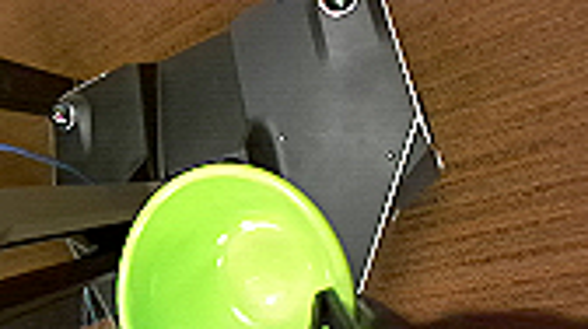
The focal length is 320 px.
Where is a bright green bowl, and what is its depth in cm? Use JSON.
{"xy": [232, 253], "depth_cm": 17.1}
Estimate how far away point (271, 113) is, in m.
0.452
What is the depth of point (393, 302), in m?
0.676
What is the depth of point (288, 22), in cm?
46.0
